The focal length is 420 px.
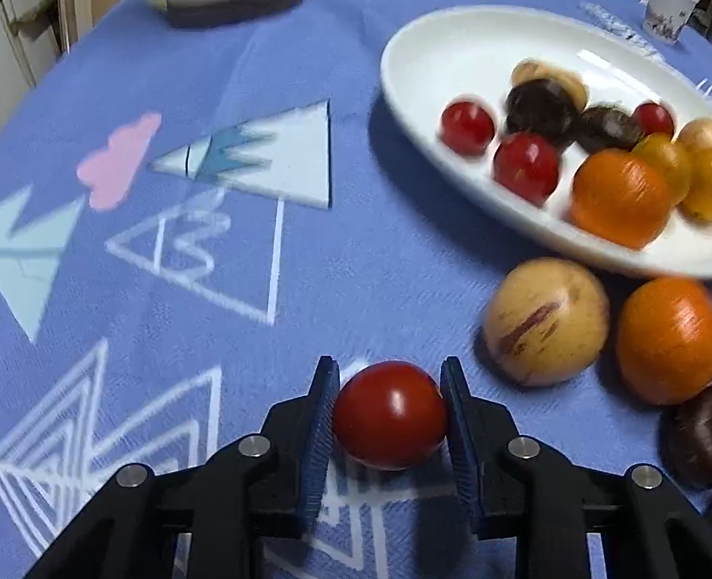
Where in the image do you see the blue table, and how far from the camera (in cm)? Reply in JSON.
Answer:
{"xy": [320, 28], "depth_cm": 30.8}

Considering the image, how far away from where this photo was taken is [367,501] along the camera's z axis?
11.9 centimetres

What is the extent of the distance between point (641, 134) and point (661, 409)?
0.490ft

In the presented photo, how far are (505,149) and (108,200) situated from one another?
0.666 ft

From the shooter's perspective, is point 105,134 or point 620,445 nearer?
point 620,445

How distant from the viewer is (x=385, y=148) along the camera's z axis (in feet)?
0.69

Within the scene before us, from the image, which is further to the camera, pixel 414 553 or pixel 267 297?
pixel 267 297

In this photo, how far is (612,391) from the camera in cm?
13.4

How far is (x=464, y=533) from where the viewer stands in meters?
0.11

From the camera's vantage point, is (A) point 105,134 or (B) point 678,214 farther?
(A) point 105,134

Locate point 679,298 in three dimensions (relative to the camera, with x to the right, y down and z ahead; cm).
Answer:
(11.0, 0.5, 11.1)

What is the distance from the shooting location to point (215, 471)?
75mm

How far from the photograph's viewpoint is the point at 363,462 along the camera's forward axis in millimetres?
108

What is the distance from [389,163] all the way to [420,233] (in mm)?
49

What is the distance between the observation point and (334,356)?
0.15m

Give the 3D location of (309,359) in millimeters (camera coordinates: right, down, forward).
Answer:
(-17, 25, 147)

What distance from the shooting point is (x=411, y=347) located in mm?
149

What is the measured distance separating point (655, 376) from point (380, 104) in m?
0.21
